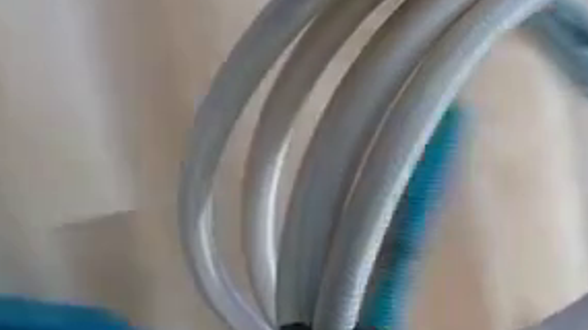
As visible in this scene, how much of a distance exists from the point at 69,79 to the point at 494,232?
220 mm

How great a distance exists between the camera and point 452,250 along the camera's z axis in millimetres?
342

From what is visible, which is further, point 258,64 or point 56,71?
point 56,71

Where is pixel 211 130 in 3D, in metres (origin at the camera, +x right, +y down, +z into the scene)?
(-0.015, -0.006, 0.121)

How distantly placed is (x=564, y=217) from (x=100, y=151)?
240mm

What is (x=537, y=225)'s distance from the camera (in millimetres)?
355

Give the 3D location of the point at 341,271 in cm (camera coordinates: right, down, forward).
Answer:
(0.7, 1.6, 10.1)

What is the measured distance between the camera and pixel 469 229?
1.127ft

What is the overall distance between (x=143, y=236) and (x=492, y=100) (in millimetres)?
184

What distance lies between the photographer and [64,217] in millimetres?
288

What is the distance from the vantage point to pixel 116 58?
292 mm

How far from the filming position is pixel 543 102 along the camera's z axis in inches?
13.86

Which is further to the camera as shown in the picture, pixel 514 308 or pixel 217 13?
pixel 514 308

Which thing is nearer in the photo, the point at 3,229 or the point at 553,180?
the point at 3,229

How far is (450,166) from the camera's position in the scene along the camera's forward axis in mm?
340

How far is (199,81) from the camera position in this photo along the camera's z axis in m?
0.304

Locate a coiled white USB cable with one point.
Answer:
(531, 174)
